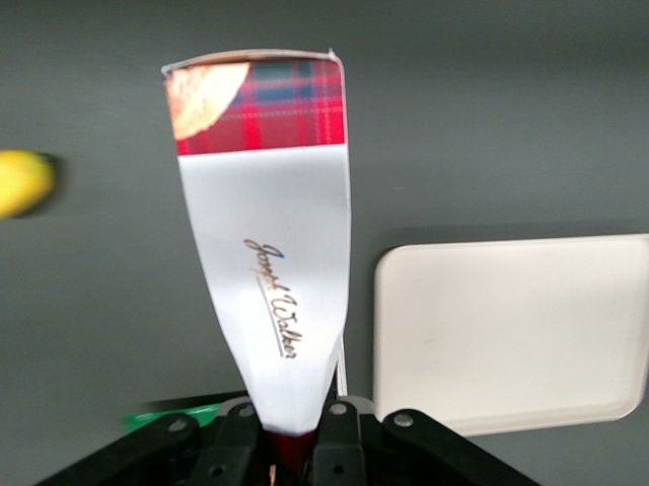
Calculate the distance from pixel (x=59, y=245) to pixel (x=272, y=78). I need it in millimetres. 429 mm
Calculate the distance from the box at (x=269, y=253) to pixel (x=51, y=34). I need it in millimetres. 420 mm
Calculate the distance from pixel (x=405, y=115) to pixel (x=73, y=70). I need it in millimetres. 334 mm
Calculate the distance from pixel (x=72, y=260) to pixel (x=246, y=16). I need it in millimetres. 312 mm
